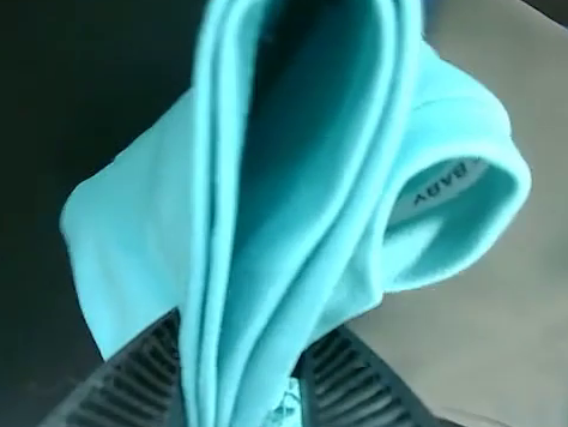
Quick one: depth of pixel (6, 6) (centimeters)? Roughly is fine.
25 cm

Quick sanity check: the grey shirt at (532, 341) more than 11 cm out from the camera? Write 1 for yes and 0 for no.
1

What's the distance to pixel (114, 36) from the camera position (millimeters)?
253 mm

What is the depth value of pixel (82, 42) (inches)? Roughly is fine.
10 in

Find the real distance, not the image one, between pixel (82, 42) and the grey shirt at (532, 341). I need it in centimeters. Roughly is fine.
25 cm

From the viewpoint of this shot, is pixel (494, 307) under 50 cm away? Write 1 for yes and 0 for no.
1

